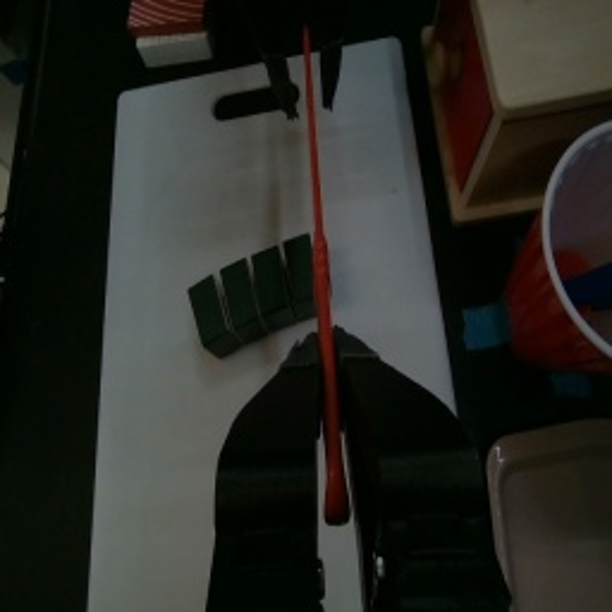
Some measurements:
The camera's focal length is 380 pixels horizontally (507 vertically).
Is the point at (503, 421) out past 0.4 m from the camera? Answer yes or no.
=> no
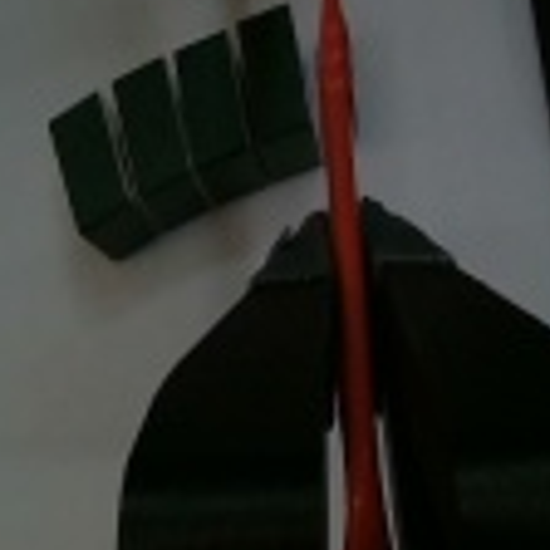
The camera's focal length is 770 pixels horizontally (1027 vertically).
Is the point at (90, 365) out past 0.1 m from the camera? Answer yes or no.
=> yes
